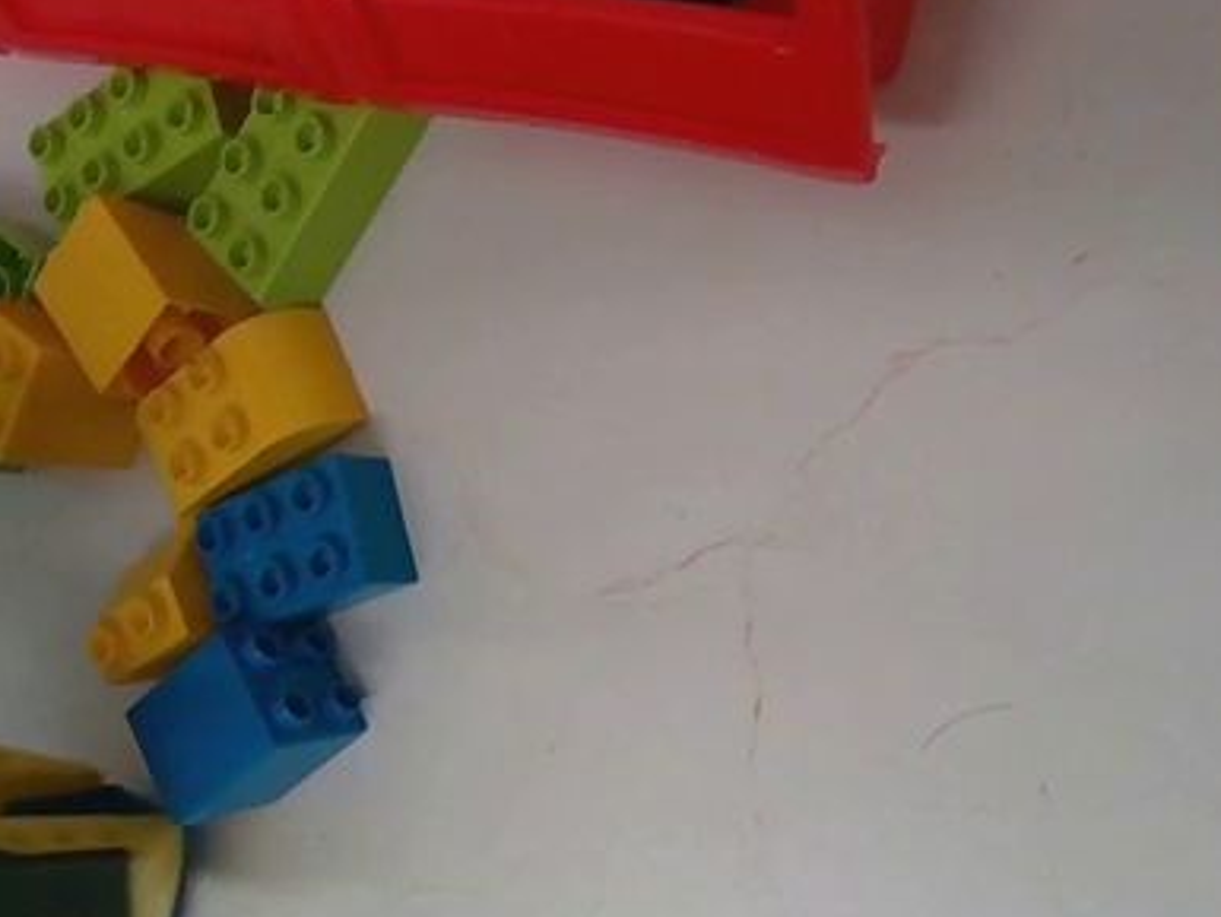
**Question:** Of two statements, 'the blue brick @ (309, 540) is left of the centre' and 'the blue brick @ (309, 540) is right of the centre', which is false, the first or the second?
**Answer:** The second.

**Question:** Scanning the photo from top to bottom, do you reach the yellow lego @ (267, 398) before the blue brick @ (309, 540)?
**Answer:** Yes.

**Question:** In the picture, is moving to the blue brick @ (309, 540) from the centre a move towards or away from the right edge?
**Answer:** Away from.

